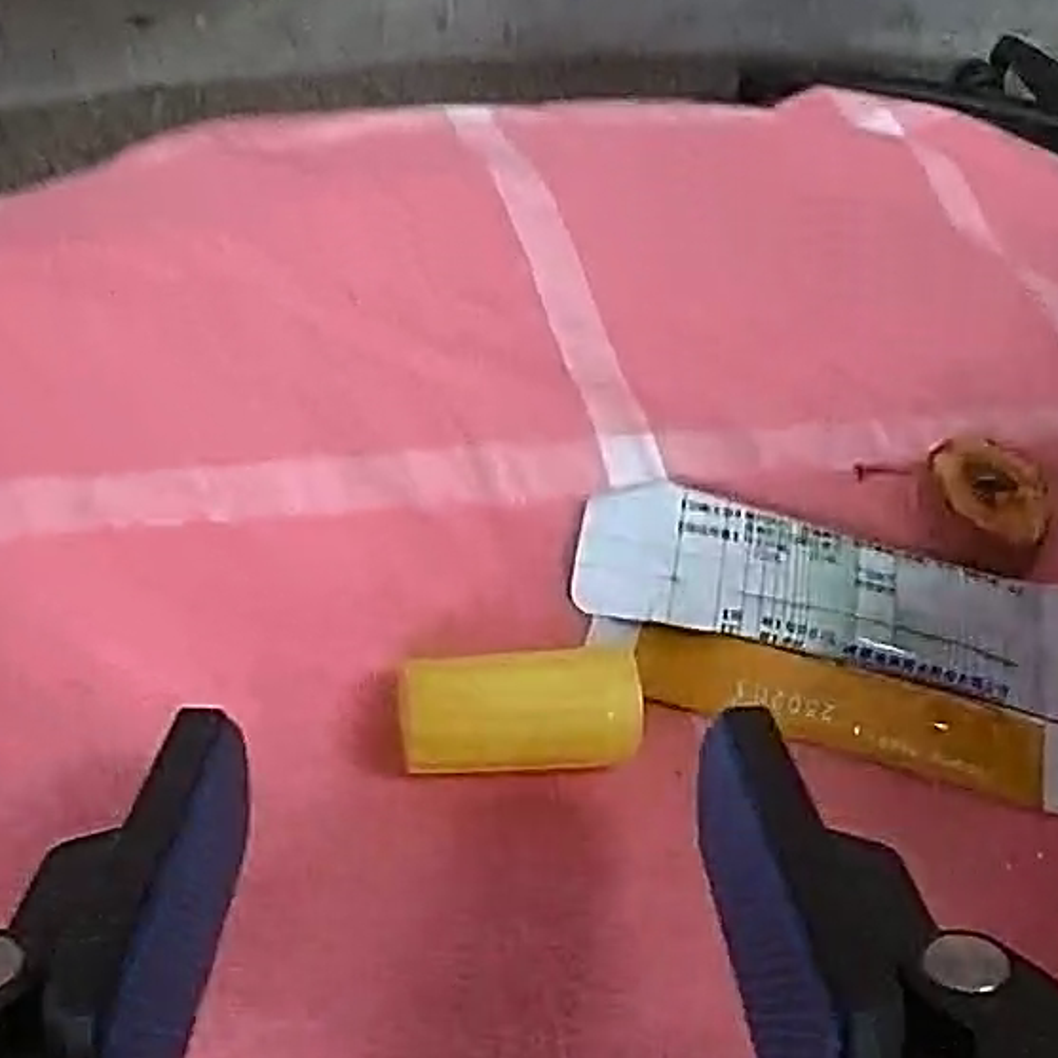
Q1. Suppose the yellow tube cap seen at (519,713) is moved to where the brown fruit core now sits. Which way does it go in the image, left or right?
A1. right

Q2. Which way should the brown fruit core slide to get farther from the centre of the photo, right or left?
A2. right

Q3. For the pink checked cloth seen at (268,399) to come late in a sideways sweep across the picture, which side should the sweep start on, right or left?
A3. right

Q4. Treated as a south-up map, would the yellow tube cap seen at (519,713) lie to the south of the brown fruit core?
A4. no

